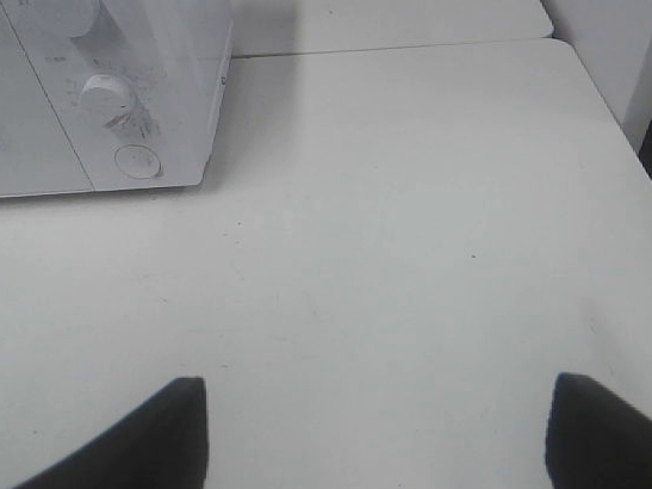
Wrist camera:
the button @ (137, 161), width 36 millimetres
